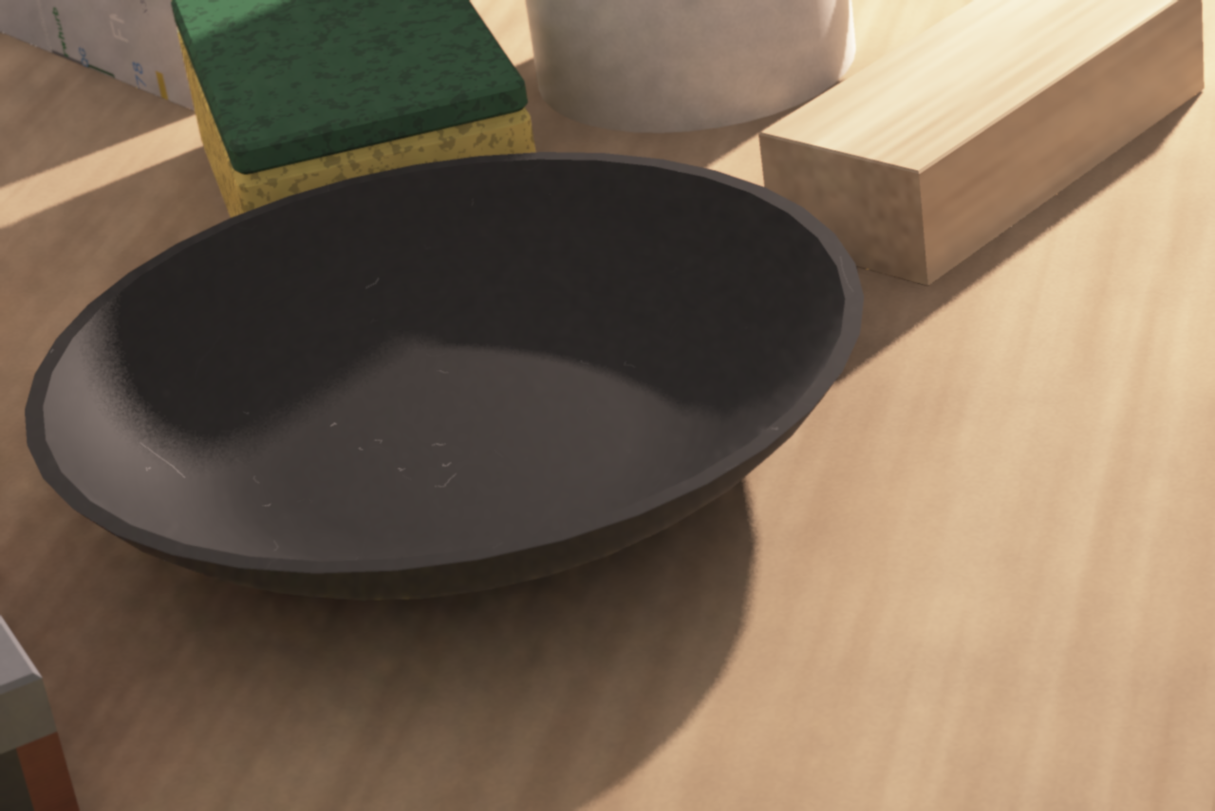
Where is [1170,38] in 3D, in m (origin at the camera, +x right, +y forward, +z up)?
(0.109, 0.535, 0.071)

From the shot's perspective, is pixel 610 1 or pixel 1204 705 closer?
pixel 1204 705

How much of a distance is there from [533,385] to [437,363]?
2.1 cm

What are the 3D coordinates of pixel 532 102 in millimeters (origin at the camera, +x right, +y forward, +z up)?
(-16, 588, 64)

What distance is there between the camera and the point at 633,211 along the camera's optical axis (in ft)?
1.624

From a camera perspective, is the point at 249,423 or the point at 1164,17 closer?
the point at 249,423

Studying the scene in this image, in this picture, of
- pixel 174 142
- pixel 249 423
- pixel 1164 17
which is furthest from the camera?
pixel 174 142

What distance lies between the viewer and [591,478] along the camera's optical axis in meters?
0.445

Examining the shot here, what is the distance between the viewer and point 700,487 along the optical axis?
1.311 ft

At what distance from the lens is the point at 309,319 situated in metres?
0.494

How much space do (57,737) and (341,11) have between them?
215 millimetres

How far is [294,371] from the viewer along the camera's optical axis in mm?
486

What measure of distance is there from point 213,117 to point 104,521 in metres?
0.135

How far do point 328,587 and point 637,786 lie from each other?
0.176 ft

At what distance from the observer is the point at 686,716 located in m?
0.394

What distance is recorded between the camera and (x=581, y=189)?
500 mm

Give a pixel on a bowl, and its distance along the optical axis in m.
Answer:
(445, 372), 0.482 m

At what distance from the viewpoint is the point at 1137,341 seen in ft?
1.537
